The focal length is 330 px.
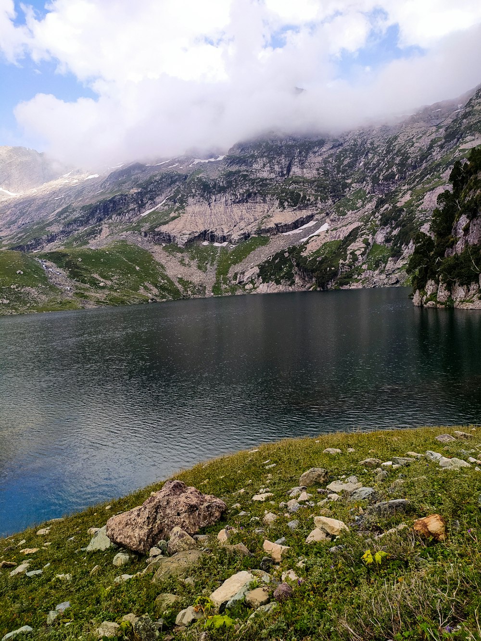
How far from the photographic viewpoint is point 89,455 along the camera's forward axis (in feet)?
136

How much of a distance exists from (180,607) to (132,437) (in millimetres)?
38439

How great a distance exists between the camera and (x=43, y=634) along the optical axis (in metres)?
10.1

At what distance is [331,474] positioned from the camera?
20.1 m

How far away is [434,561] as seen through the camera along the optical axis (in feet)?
28.2

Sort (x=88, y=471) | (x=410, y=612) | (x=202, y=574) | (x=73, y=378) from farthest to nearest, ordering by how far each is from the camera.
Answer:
(x=73, y=378), (x=88, y=471), (x=202, y=574), (x=410, y=612)

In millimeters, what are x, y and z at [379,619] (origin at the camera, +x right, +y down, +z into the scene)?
(2888, 6195, 6789)

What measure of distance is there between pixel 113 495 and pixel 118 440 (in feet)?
42.9

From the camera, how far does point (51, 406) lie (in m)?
58.9

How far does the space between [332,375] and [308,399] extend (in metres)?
12.0

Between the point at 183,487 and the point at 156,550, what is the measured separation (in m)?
4.47

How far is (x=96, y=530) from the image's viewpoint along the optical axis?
19578 millimetres

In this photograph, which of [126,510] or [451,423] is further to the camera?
[451,423]

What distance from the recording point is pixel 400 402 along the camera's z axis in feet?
158

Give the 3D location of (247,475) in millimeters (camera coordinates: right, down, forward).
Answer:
(559, 11621, 24562)

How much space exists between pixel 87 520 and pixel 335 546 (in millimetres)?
19945

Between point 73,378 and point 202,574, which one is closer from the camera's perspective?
point 202,574

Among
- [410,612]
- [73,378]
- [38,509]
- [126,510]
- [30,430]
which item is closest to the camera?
[410,612]

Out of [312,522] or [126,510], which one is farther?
[126,510]

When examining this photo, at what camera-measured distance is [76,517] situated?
24922 mm

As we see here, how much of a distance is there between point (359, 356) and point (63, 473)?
59510 mm

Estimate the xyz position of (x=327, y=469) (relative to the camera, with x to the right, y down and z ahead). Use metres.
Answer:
(5.62, 9.63, 21.20)

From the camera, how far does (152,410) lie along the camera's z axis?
5422 cm
